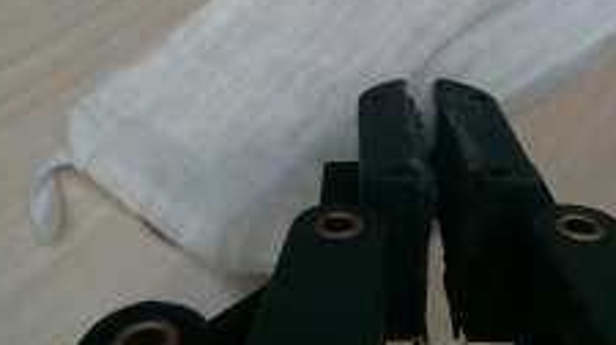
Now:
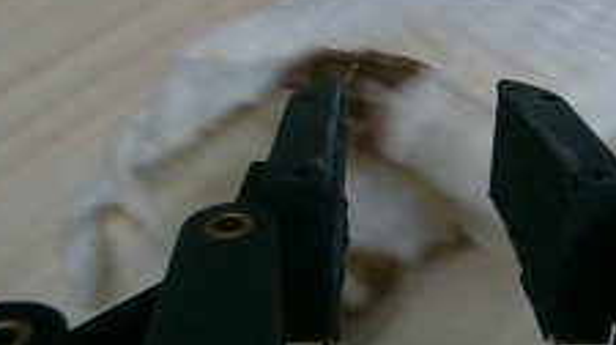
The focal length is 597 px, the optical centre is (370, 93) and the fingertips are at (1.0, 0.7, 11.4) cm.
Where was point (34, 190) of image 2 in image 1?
[2, 158]
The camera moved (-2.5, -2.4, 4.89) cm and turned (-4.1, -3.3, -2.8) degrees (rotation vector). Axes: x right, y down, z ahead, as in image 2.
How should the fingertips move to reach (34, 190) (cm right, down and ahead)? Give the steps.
Match in image 1: (2, 158)
Lens distortion: small
Without the rotation = (2, 158) rotated by (4.1, 3.3, 2.8) degrees = (48, 97)
Parallax in y = 97 − 190 = -93 px
Pixels from centre = 97 − 93 = 4 px
Depth = (focal length × move down − pixels from centre × move ahead) ÷ parallax = (597 × (-2.4) − 4 × 4.89) ÷ (-93) = (-1432.8 − 19.56) ÷ (-93) = -1452.36 ÷ (-93) = 15.6 cm
Right of the camera = (x − centre x) × depth ÷ focal length = (34 − 370) × 15.6 ÷ 597 = -8.8 cm
Down from the camera = (y − centre y) × depth ÷ focal length = (190 − 93) × 15.6 ÷ 597 = 2.5 cm
Offset = (right, down, depth) − fingertips = (-8.8, 2.5, 15.6) − (1.0, 0.7, 11.4) = (-9.8, 1.8, 4.2) cm
Between the fingers? no
